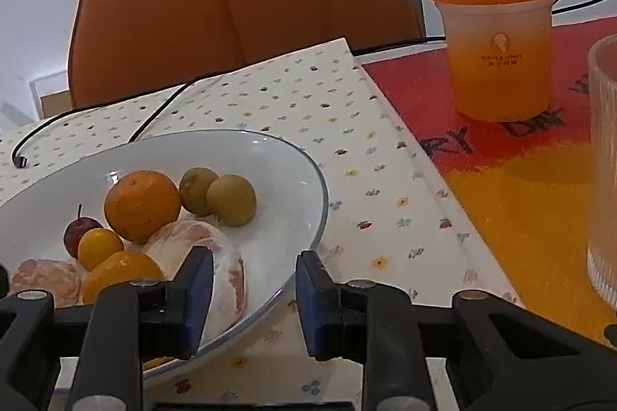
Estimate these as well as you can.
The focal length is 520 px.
If you tore the picture into two strips with a vertical tear separating the orange-lidded jar @ <493, 2> from the smaller orange @ <127, 265>, which strip would the orange-lidded jar @ <493, 2> be on, the right or left strip?
Answer:
Right.
Which side of the image has the smaller orange @ <127, 265> in it, right or left?
Answer:
Left.
Seen from the camera, is the motion left or right when the hand shifts sideways from where the orange-lidded jar @ <493, 2> is to where the large orange @ <143, 202> is?
Answer:
Left.
If the photo is trimmed a little at a time from the bottom, which of the smaller orange @ <127, 265> or the orange-lidded jar @ <493, 2> gets cut off first?
Answer:
The smaller orange.
